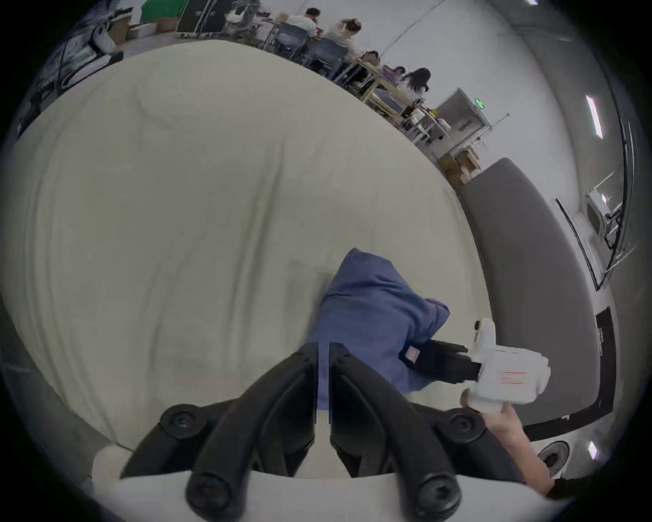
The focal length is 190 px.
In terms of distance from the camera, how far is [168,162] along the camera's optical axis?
17.9 centimetres

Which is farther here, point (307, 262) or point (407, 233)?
point (407, 233)

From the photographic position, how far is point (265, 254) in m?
0.213

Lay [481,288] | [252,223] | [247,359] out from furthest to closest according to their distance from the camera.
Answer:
[481,288] > [252,223] > [247,359]

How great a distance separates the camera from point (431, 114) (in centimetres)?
208.2

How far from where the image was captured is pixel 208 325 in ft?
0.499

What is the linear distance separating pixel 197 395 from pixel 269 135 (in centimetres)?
40.0

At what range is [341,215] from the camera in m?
0.310

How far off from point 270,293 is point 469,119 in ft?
24.279

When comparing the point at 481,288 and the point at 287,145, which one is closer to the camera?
the point at 287,145

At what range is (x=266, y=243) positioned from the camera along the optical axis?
0.219 metres

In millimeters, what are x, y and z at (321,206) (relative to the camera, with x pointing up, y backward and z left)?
(87, -294, 7)

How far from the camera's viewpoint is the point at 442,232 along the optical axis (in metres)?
0.564

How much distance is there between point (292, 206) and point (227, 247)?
0.367ft

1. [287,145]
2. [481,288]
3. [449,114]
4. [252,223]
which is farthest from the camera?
[449,114]

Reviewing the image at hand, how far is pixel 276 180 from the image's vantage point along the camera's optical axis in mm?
265

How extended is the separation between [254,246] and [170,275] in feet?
0.318

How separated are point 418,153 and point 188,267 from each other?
3.993 feet

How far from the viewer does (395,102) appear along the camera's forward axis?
1841mm

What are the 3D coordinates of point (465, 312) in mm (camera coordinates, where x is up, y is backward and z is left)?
(-147, -453, -403)

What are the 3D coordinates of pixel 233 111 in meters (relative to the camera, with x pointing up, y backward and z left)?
(0.299, -0.279, 0.185)

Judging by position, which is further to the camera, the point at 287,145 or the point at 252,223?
the point at 287,145

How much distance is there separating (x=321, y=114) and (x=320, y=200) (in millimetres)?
378
